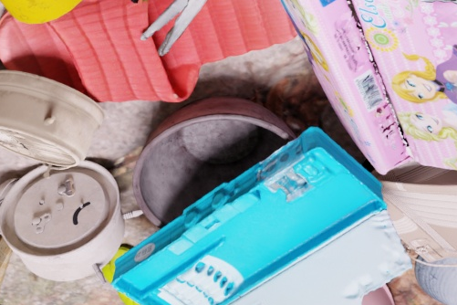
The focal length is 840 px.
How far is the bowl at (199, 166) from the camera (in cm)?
69.9
